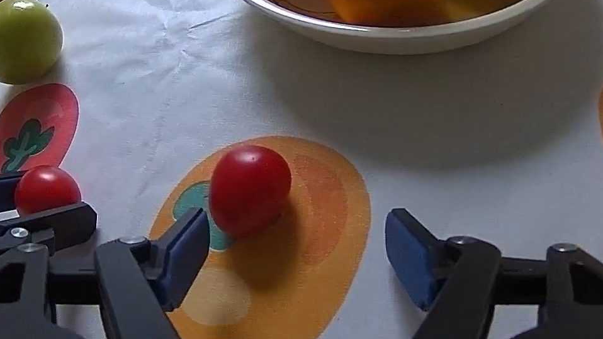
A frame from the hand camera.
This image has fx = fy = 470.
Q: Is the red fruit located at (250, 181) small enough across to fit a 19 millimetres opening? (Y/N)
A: N
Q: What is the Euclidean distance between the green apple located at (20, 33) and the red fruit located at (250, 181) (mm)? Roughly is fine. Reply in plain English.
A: The segment joining the green apple located at (20, 33) and the red fruit located at (250, 181) has a length of 170 millimetres.
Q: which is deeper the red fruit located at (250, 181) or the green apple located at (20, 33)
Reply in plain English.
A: When the red fruit located at (250, 181) and the green apple located at (20, 33) are compared by camera distance, the farther is the green apple.
